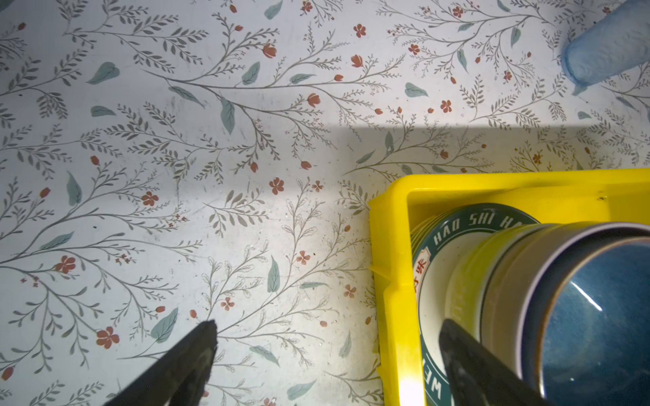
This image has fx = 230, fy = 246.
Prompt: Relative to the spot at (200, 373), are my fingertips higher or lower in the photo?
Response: Higher.

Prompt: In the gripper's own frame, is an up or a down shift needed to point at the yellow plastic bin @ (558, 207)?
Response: Down.

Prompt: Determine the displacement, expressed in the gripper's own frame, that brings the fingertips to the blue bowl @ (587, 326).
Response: 0.216 m right / 0.080 m down / 0.060 m forward.

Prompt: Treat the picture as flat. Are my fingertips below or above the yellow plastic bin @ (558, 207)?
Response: Below.

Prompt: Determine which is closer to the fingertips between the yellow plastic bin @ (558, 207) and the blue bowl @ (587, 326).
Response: The blue bowl.

